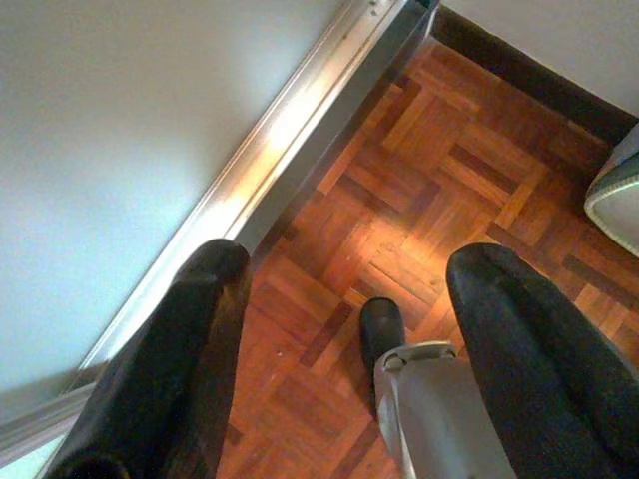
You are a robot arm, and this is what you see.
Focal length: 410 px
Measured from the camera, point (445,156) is 67.1 centimetres away.
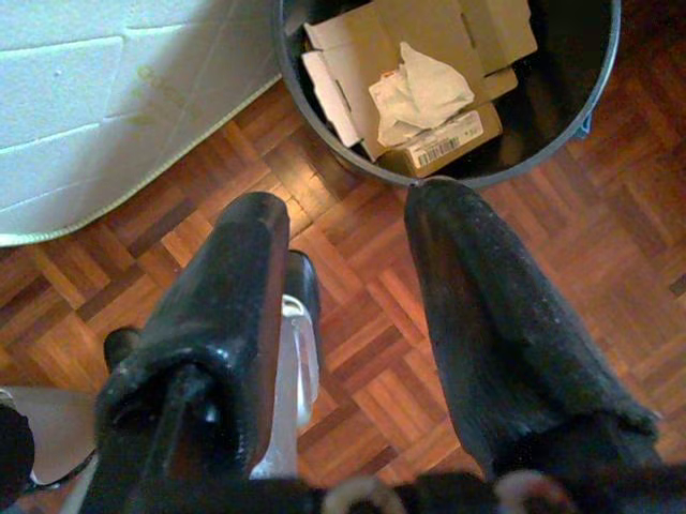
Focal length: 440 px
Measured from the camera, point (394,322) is 65.5 centimetres away.
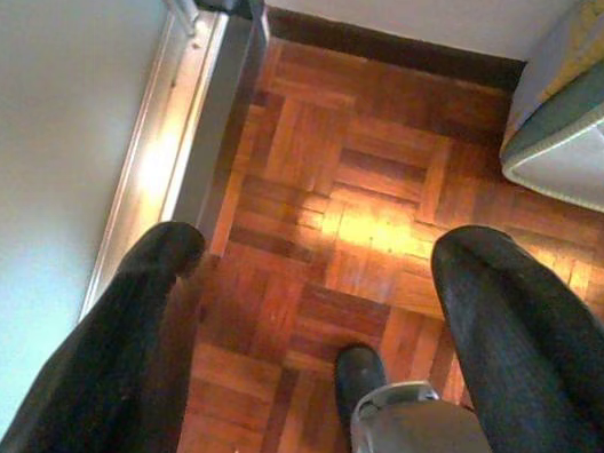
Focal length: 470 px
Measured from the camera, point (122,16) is 49.1 centimetres away.
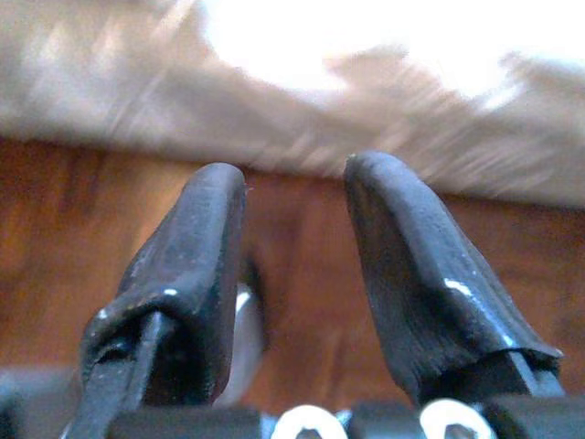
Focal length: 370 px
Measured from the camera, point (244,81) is 32.8 centimetres away.
